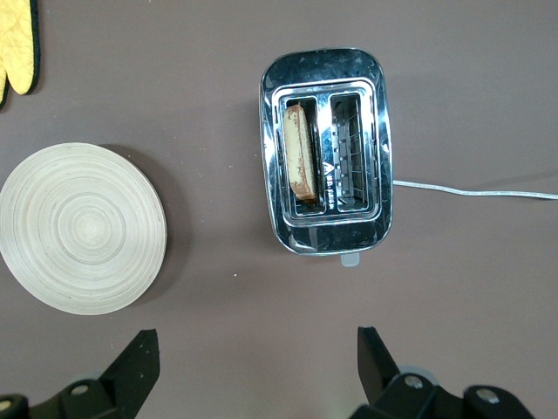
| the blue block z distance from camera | Not in frame |
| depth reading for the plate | 60.8 centimetres |
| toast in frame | True |
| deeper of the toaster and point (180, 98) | Point (180, 98) |
